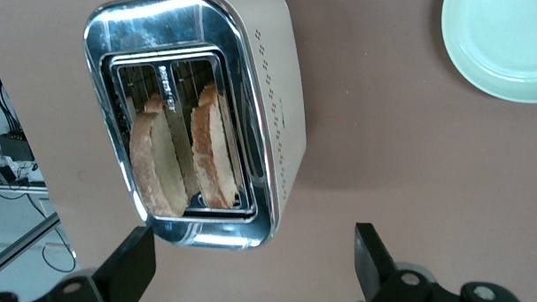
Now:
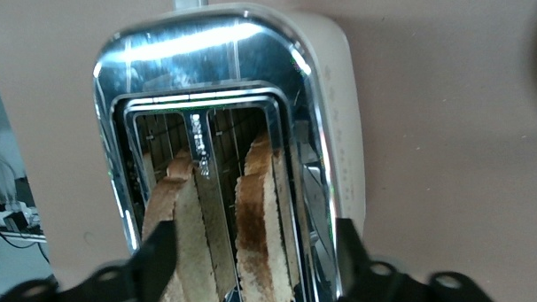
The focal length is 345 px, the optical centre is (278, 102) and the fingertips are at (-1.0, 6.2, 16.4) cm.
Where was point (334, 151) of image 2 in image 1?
[261, 90]
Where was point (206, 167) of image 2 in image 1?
[172, 104]
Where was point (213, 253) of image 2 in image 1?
[181, 166]
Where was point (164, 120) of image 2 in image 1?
[140, 71]
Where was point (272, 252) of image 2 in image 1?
[219, 157]
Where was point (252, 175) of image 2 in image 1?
[202, 106]
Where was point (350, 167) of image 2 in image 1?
[281, 104]
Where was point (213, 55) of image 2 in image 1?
[172, 23]
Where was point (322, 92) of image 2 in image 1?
[251, 49]
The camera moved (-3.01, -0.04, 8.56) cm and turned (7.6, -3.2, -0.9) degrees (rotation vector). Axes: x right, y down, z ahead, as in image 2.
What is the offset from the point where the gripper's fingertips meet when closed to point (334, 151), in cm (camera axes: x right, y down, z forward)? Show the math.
Same point in image 1: (261, 90)
Lens distortion: small
Corrected for the turn = (261, 90) rotated by (-7.6, 3.2, 0.9) degrees = (280, 136)
Shift in x = 280 - 334 = -54 px
Pixels from centre = 280 - 278 = 2 px
Depth = (focal length · move right - pixels from centre · move ahead) / shift = (345 · (-3.01) - 2 · 8.56) / (-54) = (-1038.45 - 17.12) / (-54) = -1055.57 / (-54) = 19.5 cm
Right of the camera = (x - centre x) · depth / focal length = (334 - 278) · 19.5 / 345 = 3.2 cm
Down from the camera = (y - centre y) · depth / focal length = (151 - 102) · 19.5 / 345 = 2.8 cm
From the fingertips = (right, down, depth) - fingertips = (3.2, 2.8, 19.5) - (-1.0, 6.2, 16.4) = (4.2, -3.4, 3.1) cm
Between the fingers? no
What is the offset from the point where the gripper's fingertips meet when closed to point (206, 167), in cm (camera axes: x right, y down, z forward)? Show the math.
Same point in image 1: (172, 104)
Lens distortion: small
Corrected for the turn = (172, 104) rotated by (-7.6, 3.2, 0.9) degrees = (192, 148)
Shift in y = 148 - 167 = -19 px
Pixels from centre = 148 - 102 = 46 px
Depth = (focal length · move down - pixels from centre · move ahead) / shift = (345 · (-0.04) - 46 · 8.56) / (-19) = (-13.8 - 393.76) / (-19) = -407.56 / (-19) = 21.5 cm
Right of the camera = (x - centre x) · depth / focal length = (206 - 278) · 21.5 / 345 = -4.5 cm
Down from the camera = (y - centre y) · depth / focal length = (167 - 102) · 21.5 / 345 = 4.1 cm
From the fingertips = (right, down, depth) - fingertips = (-4.5, 4.1, 21.5) - (-1.0, 6.2, 16.4) = (-3.5, -2.1, 5.1) cm
Between the fingers? no
